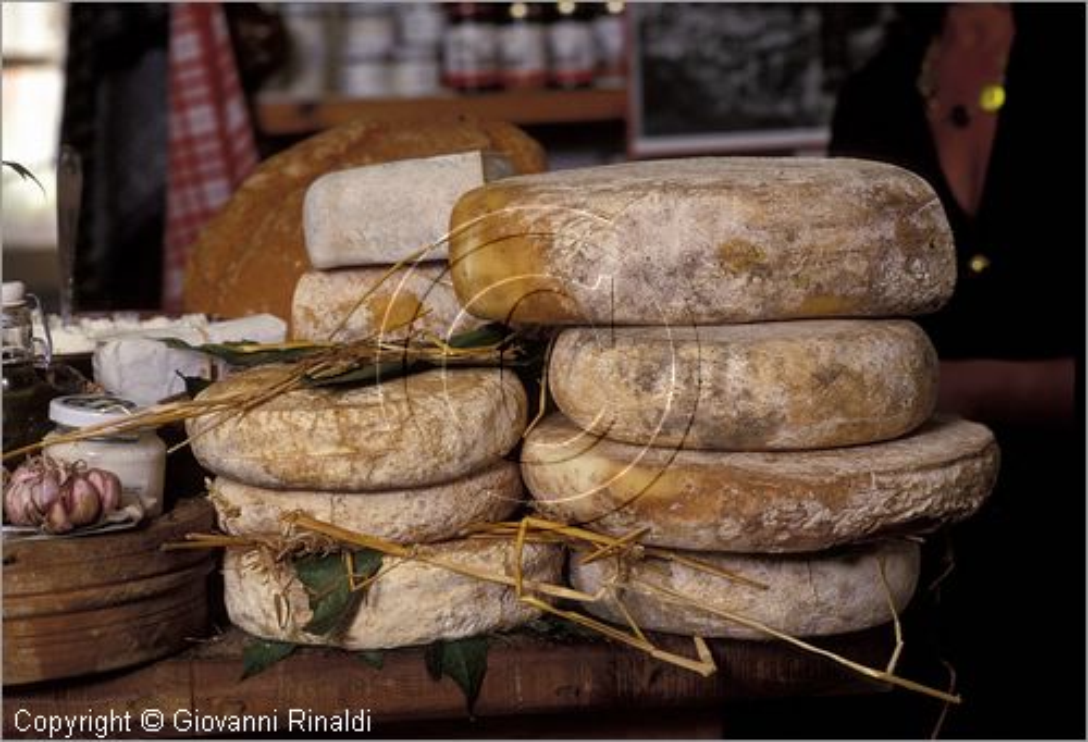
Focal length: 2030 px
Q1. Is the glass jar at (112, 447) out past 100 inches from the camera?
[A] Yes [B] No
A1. [B]

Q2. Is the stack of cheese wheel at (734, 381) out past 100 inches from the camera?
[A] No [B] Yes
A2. [A]

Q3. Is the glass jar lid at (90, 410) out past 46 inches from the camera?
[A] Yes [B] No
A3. [A]

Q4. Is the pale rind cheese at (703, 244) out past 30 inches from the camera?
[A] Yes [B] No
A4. [A]

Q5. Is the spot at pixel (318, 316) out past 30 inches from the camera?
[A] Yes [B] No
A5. [A]

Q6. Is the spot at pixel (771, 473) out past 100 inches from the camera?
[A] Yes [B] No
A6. [B]

